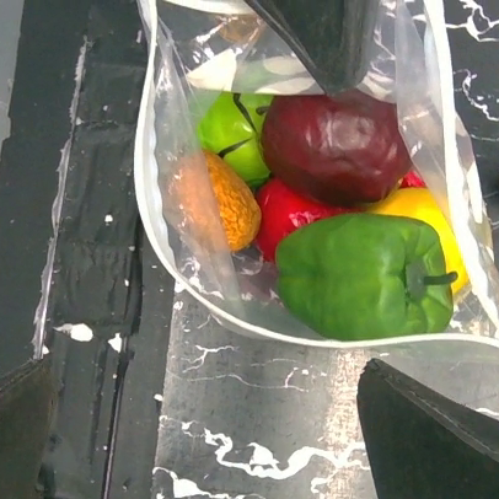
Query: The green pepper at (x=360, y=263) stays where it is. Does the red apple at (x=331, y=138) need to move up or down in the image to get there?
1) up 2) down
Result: 2
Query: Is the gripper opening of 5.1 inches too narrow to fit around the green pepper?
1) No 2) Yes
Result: 1
